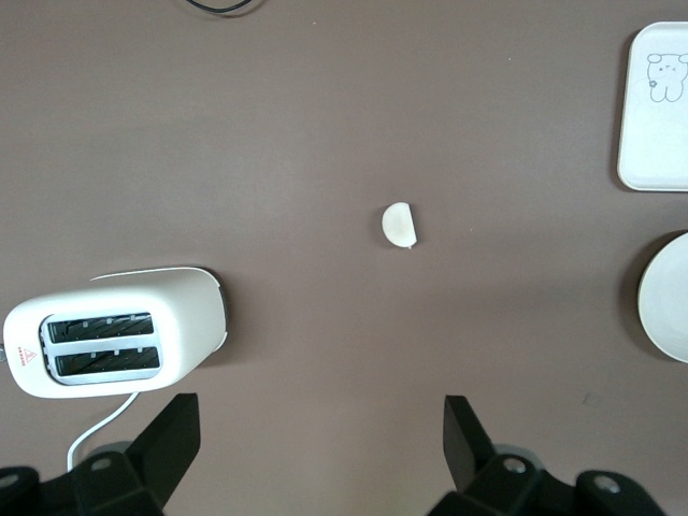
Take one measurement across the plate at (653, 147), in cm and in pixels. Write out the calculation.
Real size ≈ 21.7 cm
Opposite edges: (653, 24), (653, 189)
Size in pixels = 189 - 24 = 165 px
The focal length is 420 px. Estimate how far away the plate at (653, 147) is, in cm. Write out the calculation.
Distance = focal length * real size / size in pixels = 420 * 21.7 / 165 = 55.2 cm
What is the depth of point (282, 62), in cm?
58.2
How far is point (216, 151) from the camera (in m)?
0.602
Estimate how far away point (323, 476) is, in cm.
66.0
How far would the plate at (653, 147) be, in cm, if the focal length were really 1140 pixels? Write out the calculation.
Distance = focal length * real size / size in pixels = 1140 * 21.7 / 165 = 149.9 cm
